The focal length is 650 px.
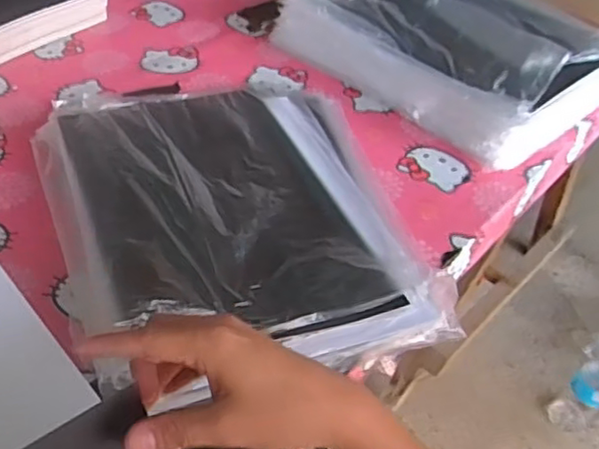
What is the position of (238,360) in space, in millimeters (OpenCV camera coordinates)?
(-36, 76, 360)

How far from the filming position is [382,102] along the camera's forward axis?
0.90 meters

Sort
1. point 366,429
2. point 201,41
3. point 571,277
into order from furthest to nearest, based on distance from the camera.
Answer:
1. point 571,277
2. point 201,41
3. point 366,429

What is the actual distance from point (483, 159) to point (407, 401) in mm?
962

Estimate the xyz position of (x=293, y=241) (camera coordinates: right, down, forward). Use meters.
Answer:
(-0.009, 0.017, 0.652)

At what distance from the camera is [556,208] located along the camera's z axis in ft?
5.73

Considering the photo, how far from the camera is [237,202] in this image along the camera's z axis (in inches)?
26.88

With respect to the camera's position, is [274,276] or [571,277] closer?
[274,276]

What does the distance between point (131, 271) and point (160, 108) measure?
281 millimetres

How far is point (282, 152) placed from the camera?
2.487ft

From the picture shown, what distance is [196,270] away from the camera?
1.954 feet

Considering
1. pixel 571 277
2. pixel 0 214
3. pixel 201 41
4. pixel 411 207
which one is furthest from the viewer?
pixel 571 277

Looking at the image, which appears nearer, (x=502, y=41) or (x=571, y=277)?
(x=502, y=41)

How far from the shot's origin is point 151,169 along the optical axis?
26.58 inches

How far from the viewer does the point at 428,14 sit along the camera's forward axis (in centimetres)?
92.0

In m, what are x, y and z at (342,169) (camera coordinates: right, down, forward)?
(0.045, -0.062, 0.738)

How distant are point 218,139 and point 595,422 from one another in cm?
137.7

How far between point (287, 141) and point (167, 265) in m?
0.25

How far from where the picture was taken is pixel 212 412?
0.36m

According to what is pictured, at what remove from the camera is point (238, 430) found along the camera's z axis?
360mm

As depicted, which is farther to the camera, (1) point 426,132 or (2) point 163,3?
(2) point 163,3

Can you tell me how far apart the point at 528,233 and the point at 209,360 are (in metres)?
1.79

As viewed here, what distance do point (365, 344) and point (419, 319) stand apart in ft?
0.21
